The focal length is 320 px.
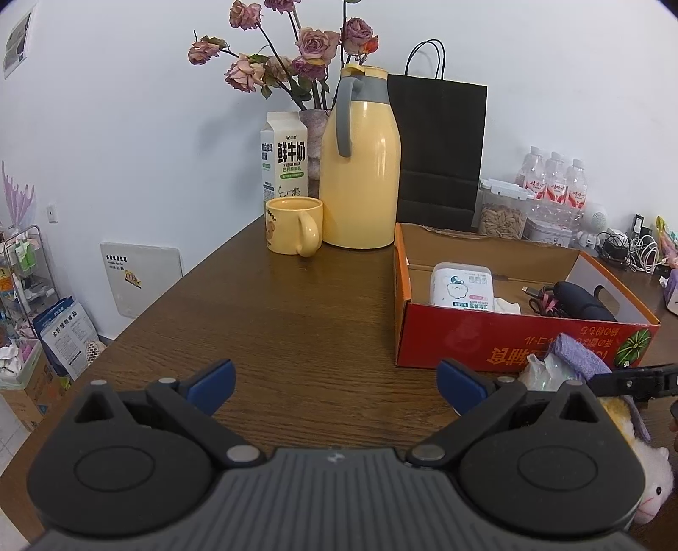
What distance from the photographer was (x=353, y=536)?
38mm

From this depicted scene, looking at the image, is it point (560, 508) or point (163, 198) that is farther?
point (163, 198)

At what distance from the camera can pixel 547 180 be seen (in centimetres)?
59.6

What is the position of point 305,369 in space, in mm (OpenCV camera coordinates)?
(-29, 79, 281)

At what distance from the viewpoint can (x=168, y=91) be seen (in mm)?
690

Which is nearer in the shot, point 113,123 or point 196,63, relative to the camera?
point 196,63

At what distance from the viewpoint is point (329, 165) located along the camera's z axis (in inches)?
19.25

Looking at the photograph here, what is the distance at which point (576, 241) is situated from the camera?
0.646m

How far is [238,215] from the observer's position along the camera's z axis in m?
0.827

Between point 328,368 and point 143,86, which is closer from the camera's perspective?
point 328,368

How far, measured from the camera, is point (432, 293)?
302 millimetres

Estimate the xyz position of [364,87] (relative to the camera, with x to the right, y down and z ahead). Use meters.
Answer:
(0.043, -0.311, 0.432)

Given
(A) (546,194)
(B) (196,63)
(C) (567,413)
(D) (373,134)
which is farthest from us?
(A) (546,194)

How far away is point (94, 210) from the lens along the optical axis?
918 mm

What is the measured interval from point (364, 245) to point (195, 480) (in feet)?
1.630

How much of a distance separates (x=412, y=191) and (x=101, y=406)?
62.7cm

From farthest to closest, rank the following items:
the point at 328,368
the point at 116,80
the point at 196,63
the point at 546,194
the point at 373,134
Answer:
the point at 116,80, the point at 546,194, the point at 196,63, the point at 373,134, the point at 328,368

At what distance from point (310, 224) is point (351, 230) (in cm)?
8.9

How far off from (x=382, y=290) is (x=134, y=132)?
91.4 centimetres

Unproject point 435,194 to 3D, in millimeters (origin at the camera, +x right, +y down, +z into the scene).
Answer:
(199, -179, 604)

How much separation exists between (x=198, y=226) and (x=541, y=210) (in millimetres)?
922

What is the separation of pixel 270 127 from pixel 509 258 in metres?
0.475

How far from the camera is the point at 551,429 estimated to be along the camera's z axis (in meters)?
0.058
